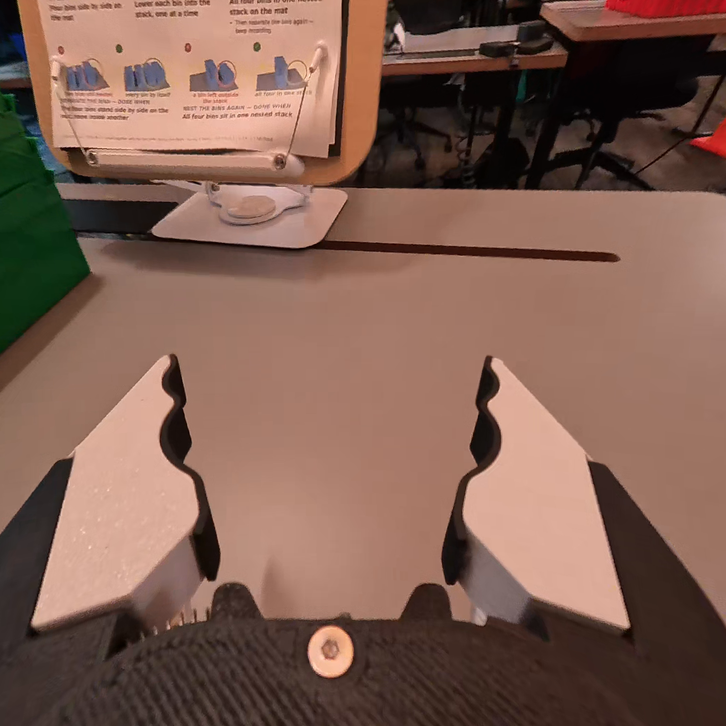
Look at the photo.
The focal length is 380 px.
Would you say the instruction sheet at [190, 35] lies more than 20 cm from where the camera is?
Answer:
yes
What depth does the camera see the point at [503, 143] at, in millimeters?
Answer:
1760 mm
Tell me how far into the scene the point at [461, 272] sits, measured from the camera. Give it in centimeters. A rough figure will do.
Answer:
40 cm
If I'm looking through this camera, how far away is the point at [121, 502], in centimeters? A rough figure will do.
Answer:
7 cm
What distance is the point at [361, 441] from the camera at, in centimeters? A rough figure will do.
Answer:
25 cm
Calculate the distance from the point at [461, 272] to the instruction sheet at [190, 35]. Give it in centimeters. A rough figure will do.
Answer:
32 cm
